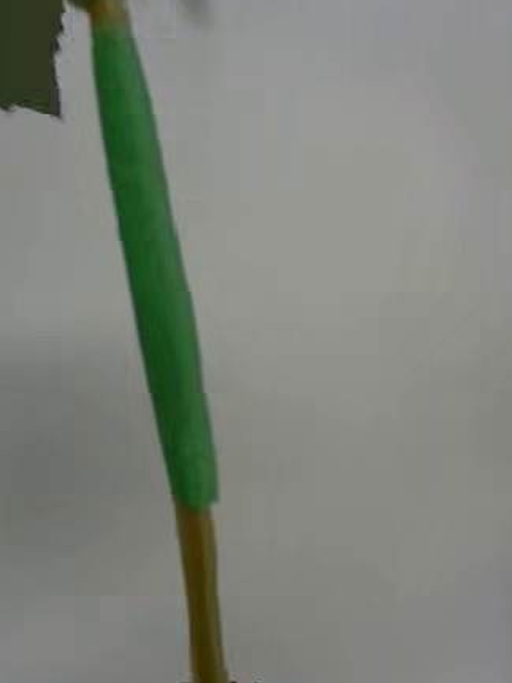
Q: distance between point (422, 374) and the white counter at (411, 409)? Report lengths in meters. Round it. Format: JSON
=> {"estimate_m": 0.03}
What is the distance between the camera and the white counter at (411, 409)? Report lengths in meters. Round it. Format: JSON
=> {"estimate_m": 0.45}
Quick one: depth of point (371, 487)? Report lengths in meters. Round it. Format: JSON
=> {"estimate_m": 0.42}
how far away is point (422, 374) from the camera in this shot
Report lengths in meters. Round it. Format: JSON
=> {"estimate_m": 0.46}
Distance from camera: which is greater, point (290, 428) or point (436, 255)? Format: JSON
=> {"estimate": "point (436, 255)"}
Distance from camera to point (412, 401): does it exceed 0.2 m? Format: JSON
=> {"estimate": true}
